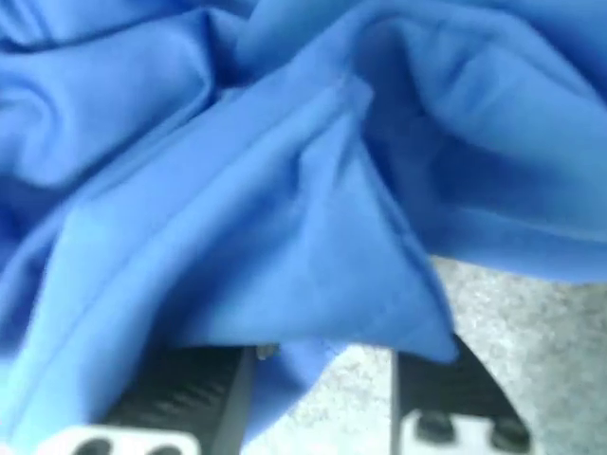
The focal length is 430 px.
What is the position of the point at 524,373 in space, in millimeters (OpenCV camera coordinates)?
(76, 49, 143)

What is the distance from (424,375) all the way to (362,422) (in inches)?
2.97

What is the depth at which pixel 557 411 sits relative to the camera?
14.8 centimetres

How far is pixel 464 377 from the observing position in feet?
0.296

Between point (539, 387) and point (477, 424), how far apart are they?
0.085 m

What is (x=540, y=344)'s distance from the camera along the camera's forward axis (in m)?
0.139

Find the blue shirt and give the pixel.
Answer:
[285,246]

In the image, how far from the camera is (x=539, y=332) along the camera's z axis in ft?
0.449

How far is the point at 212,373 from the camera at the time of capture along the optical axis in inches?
3.68

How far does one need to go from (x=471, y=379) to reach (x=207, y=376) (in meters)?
0.056

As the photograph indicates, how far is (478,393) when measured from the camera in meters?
0.086

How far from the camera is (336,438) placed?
0.160m

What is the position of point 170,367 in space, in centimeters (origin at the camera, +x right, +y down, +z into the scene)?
(-2.7, 3.2, 9.5)

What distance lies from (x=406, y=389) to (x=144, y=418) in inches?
2.00

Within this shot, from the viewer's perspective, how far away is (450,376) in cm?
9.1
